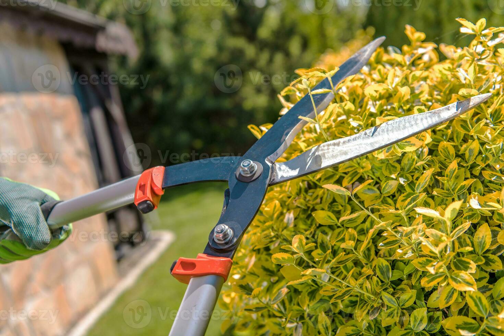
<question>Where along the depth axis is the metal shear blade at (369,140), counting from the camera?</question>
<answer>0.514m</answer>
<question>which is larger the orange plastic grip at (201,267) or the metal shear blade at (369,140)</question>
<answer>the metal shear blade</answer>
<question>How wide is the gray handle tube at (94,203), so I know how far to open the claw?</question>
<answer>0.026m</answer>
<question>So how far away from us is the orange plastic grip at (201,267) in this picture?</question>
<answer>0.493m</answer>
